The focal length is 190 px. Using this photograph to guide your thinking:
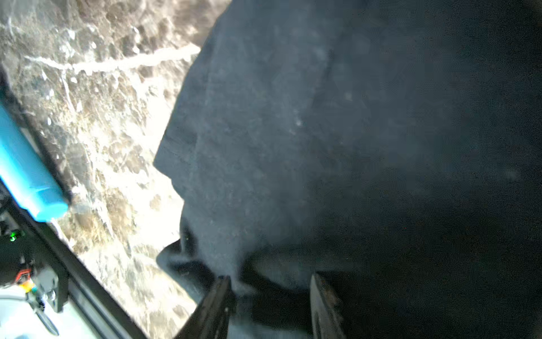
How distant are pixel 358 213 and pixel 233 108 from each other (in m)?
0.079

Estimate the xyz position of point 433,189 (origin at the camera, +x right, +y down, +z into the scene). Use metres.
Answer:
(0.063, 0.006, 0.073)

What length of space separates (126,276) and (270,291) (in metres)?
0.172

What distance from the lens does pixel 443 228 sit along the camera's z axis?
0.072 m

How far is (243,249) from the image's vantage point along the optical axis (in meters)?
0.112

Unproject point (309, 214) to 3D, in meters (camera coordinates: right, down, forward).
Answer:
(0.020, 0.019, 0.093)

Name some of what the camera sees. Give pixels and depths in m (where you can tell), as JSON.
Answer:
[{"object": "light blue tube", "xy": [26, 176]}, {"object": "black shirt", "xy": [322, 117], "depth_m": 0.084}]

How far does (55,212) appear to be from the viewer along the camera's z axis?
0.717ft

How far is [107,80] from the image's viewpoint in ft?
0.513

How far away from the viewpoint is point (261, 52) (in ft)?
0.298

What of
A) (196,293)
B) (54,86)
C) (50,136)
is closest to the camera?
(196,293)

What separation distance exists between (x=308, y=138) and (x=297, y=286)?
0.072 meters

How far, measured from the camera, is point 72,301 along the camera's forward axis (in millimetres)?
265

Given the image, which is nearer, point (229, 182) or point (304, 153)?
point (304, 153)

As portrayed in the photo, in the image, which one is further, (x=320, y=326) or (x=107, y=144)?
(x=107, y=144)

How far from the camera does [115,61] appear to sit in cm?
14.8

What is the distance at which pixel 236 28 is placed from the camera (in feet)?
0.315

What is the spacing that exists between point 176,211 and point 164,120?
62 millimetres
